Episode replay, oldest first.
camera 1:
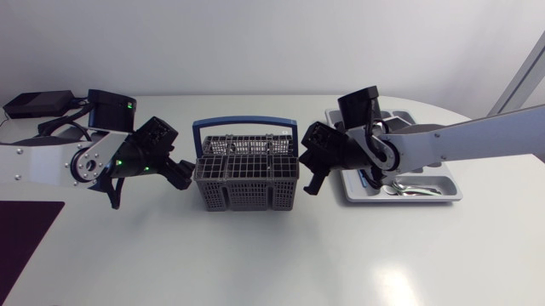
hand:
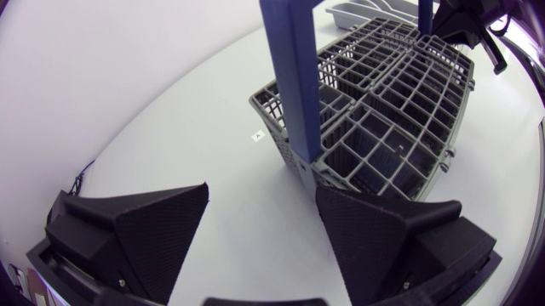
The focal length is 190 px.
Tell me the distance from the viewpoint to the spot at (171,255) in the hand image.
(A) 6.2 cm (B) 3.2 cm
(A) 6.2 cm
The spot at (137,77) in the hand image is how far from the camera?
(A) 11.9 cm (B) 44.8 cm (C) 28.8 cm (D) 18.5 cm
(B) 44.8 cm
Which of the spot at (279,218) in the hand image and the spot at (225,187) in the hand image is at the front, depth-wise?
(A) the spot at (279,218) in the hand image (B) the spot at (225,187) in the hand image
(A) the spot at (279,218) in the hand image
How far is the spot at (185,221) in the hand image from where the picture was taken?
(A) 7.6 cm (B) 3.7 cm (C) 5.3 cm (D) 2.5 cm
(A) 7.6 cm
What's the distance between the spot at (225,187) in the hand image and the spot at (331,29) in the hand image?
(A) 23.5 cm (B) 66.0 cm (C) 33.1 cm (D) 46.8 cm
(D) 46.8 cm
